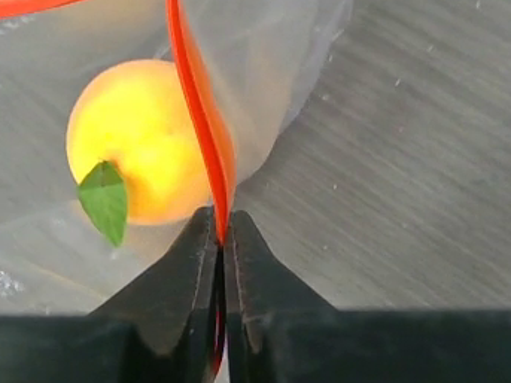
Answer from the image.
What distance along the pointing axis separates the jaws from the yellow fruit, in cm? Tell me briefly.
Close to 9.3 cm.

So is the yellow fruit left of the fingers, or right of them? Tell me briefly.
Left for the yellow fruit.

